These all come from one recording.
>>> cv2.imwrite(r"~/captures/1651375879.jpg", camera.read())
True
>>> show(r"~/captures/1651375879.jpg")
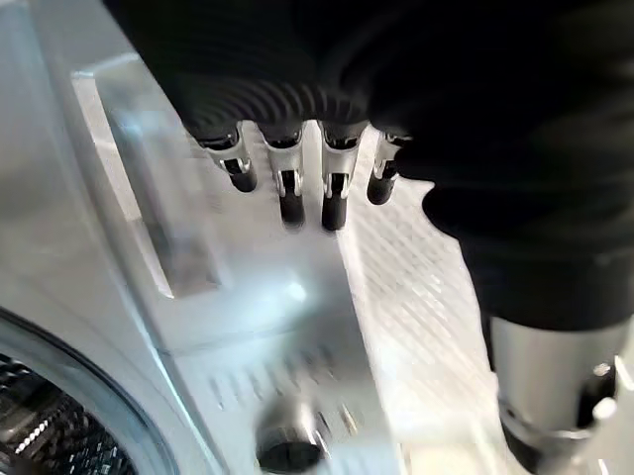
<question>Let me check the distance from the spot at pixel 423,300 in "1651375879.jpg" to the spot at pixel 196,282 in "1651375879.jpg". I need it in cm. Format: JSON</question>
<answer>{"value_cm": 17.4}</answer>
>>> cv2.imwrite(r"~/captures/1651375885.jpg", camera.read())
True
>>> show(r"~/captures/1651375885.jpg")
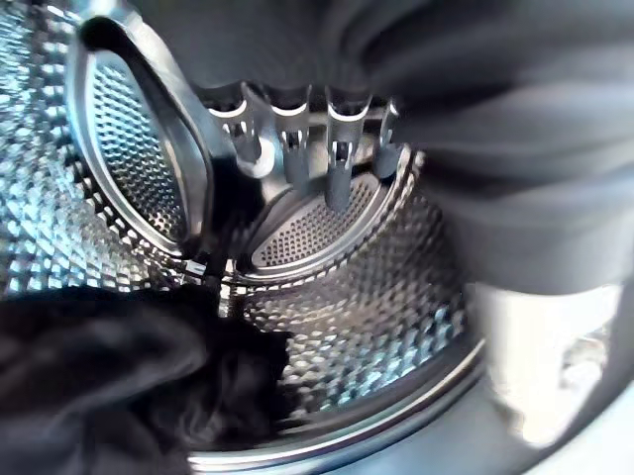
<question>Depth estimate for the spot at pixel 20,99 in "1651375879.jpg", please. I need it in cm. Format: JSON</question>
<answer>{"value_cm": 19.2}</answer>
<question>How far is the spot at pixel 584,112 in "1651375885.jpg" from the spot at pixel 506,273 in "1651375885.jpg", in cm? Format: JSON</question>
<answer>{"value_cm": 3.6}</answer>
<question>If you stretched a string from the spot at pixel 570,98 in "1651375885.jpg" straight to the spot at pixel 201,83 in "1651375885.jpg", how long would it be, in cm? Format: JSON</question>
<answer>{"value_cm": 7.5}</answer>
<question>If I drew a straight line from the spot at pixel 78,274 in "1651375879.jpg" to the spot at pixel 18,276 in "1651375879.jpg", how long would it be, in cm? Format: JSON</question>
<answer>{"value_cm": 5.0}</answer>
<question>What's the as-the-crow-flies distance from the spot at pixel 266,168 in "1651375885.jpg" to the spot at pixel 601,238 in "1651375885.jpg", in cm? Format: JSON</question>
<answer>{"value_cm": 12.0}</answer>
